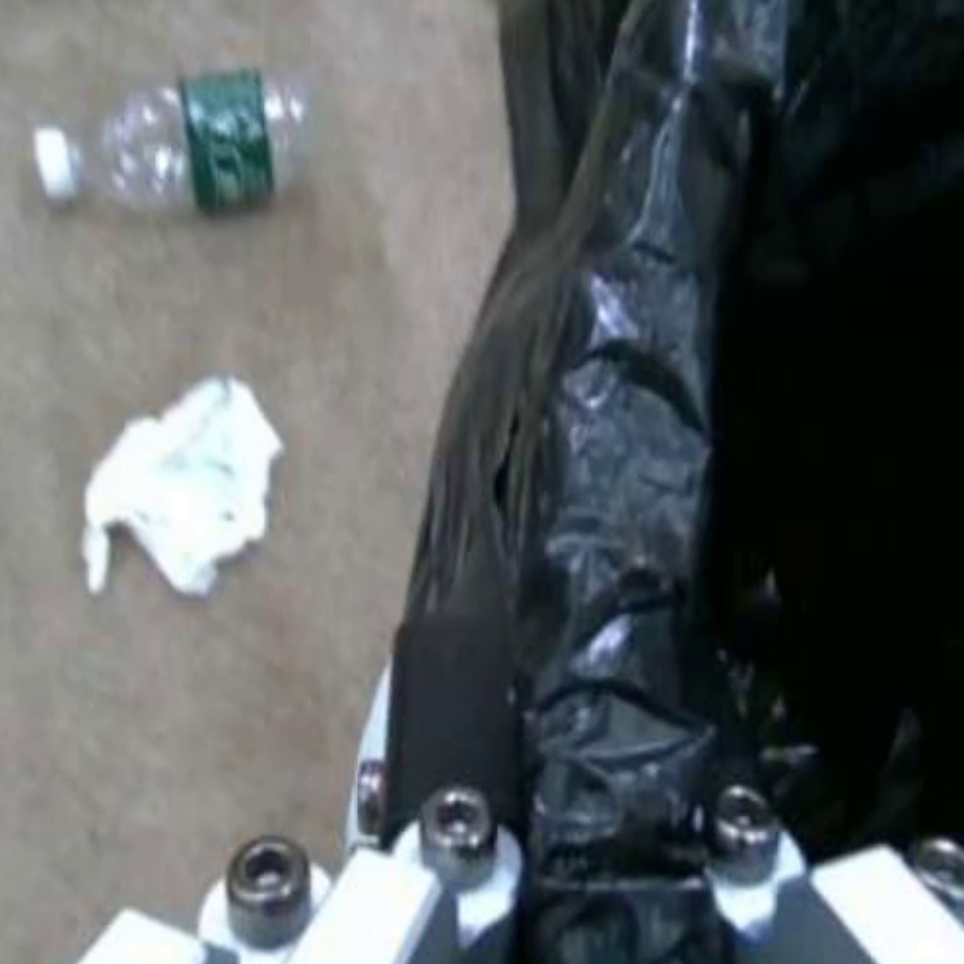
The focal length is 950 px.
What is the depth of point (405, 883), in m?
0.087
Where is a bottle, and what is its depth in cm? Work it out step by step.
Position in the image: (214, 144)
Endpoints: (37, 164), (306, 132)
Span in the image = √((306 - 37)² + (164 - 132)²) = 271 px
Actual span ≈ 16.9 cm
Distance = focal length · actual span / span in the image = 950 · 16.9 / 271 = 59.2 cm
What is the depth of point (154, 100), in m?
0.592
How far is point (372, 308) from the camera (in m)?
0.632
